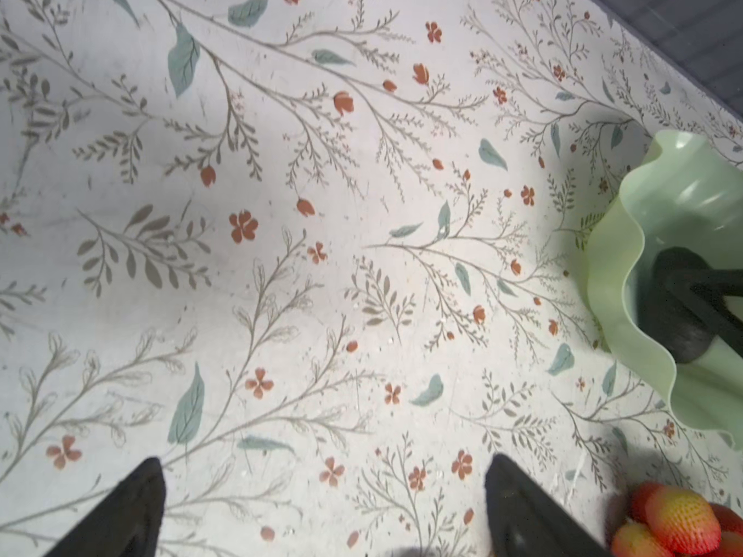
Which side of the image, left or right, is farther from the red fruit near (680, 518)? Left.
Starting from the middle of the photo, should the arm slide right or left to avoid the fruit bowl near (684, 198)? Left.
